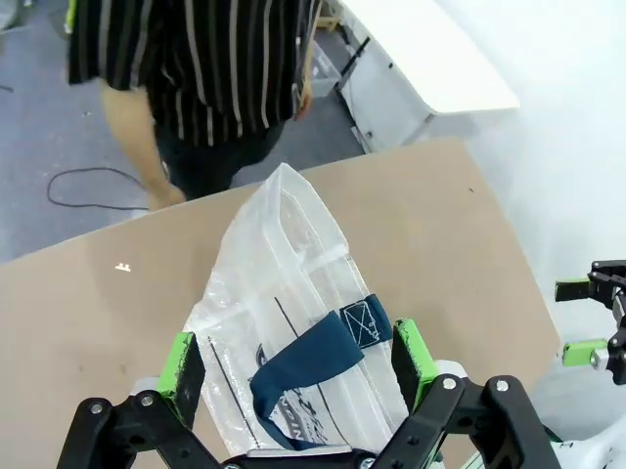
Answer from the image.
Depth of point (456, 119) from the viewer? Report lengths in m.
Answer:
1.469 m
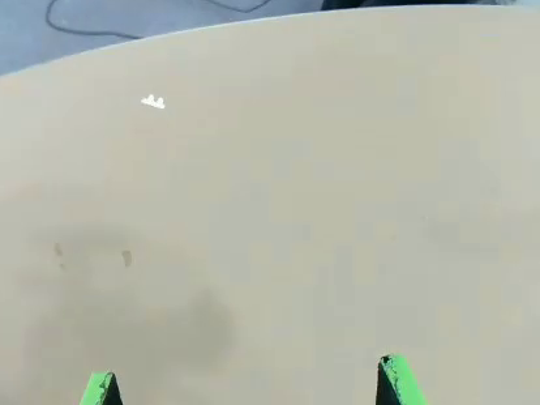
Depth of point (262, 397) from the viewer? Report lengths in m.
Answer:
0.376 m
